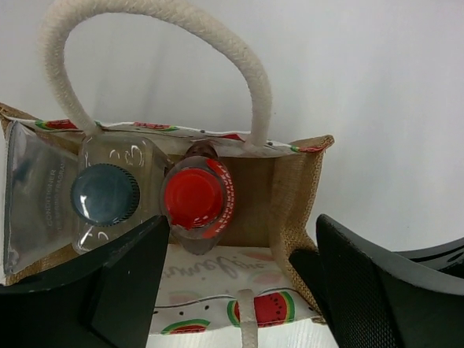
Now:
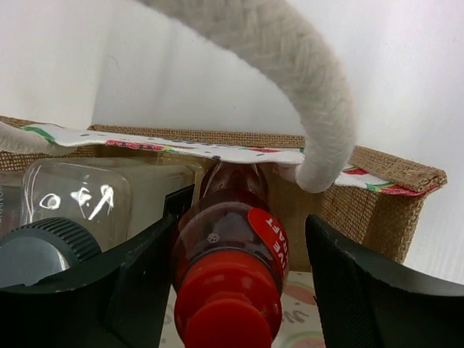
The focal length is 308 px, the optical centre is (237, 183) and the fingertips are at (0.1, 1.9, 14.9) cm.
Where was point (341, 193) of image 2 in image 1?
[283, 168]
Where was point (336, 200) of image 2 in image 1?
[281, 177]
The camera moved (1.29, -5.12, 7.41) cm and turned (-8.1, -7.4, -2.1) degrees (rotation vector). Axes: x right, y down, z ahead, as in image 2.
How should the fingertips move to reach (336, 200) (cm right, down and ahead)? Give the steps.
In image 1: (281, 177)
Lens distortion: small
Without the rotation = (281, 177) rotated by (8.1, 7.4, 2.1) degrees = (325, 135)
Disparity in y = 135 - 200 = -65 px
Pixels from centre = 135 - 183 = -48 px
Depth = (focal length * move down - pixels from centre * move ahead) / disparity = (308 * (-5.12) - (-48) * 7.41) / (-65) = (-1576.96 - (-355.68)) / (-65) = -1221.28 / (-65) = 18.8 cm
Right of the camera = (x - centre x) * depth / focal length = (336 - 237) * 18.8 / 308 = 6.0 cm
Down from the camera = (y - centre y) * depth / focal length = (200 - 183) * 18.8 / 308 = 1.0 cm
From the fingertips = (right, down, depth) - fingertips = (6.0, 1.0, 18.8) - (0.1, 1.9, 14.9) = (5.9, -0.9, 3.9) cm
Between the fingers? no
